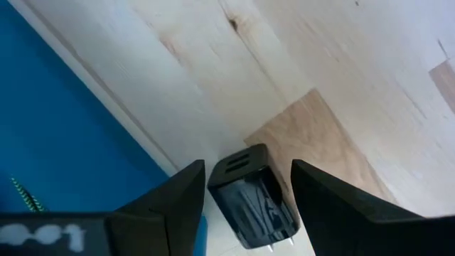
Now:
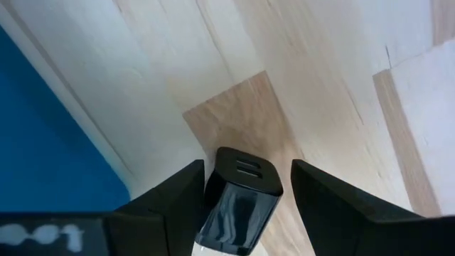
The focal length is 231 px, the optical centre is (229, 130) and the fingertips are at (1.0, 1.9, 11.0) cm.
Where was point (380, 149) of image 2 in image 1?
[454, 143]
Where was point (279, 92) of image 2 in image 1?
[333, 105]
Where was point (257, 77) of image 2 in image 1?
[309, 95]
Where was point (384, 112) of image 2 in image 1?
[449, 103]
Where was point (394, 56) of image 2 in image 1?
[449, 47]
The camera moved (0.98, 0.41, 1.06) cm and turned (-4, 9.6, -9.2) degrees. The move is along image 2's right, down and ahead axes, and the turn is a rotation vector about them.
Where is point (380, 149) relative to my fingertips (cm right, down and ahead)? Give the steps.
Match in image 1: (454, 143)
Lens distortion: small
With the camera's turn undone = (454, 143) rotated by (4, -9.6, 9.2) degrees = (385, 154)
Shift in x = 385 − 380 = 5 px, too small to triangulate
Depth by eye ≈ 11.9 cm
Right of the camera = (x − centre x) × depth ÷ focal length = (380 − 229) × 11.9 ÷ 231 = 7.8 cm
Down from the camera = (y − centre y) × depth ÷ focal length = (149 − 130) × 11.9 ÷ 231 = 1.0 cm
Offset = (right, down, depth) − fingertips = (7.8, 1.0, 11.9) − (1.0, 1.9, 11.0) = (6.8, -0.9, 0.9) cm
Is that point where the fingertips would close? no
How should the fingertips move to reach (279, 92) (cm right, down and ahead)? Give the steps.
Match in image 1: (333, 105)
Lens distortion: small
With the camera's turn undone = (333, 105) rotated by (4, -9.6, 9.2) degrees = (294, 104)
Shift in x = 294 − 279 = 15 px
Pixels from centre = 294 − 229 = 65 px
Depth = (focal length × move right − pixels from centre × move ahead) ÷ shift = (231 × 0.98 − 65 × 1.06) ÷ 15 = (226.38 − 68.9) ÷ 15 = 157.48 ÷ 15 = 10.5 cm
Right of the camera = (x − centre x) × depth ÷ focal length = (279 − 229) × 10.5 ÷ 231 = 2.3 cm
Down from the camera = (y − centre y) × depth ÷ focal length = (92 − 130) × 10.5 ÷ 231 = -1.7 cm
Offset = (right, down, depth) − fingertips = (2.3, -1.7, 10.5) − (1.0, 1.9, 11.0) = (1.3, -3.6, -0.5) cm
Is that point where the fingertips would close? no
